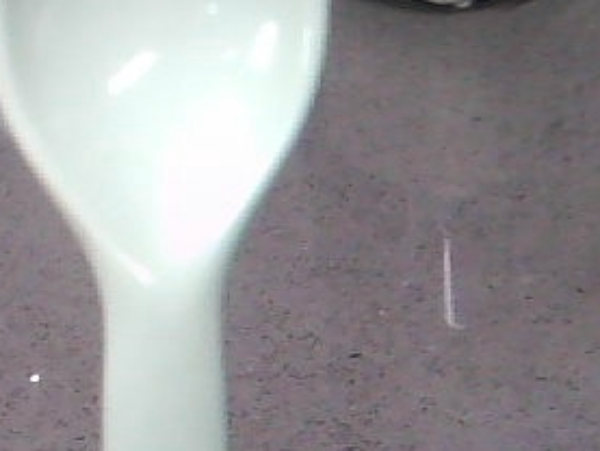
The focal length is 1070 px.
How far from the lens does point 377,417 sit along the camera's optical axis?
545 millimetres

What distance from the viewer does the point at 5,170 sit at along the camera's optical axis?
0.762 meters

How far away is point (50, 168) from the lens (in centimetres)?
12.6

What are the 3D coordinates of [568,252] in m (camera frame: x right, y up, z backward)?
(0.150, -0.016, -0.628)

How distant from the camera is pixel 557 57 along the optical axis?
78.8cm

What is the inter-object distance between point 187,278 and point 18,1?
0.040 m

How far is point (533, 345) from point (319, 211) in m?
0.169

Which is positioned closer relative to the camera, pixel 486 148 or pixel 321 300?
pixel 321 300

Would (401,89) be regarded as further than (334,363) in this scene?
Yes

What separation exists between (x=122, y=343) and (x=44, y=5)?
44 mm

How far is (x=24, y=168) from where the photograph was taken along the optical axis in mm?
761

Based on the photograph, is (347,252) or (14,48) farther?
(347,252)

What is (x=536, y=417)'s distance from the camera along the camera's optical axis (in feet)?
1.756

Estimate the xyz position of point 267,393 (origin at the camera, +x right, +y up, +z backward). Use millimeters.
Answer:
(-17, -89, -564)

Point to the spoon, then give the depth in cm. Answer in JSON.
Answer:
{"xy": [154, 40], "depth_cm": 13.4}

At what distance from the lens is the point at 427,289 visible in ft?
2.017

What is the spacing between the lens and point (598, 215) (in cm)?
64.9
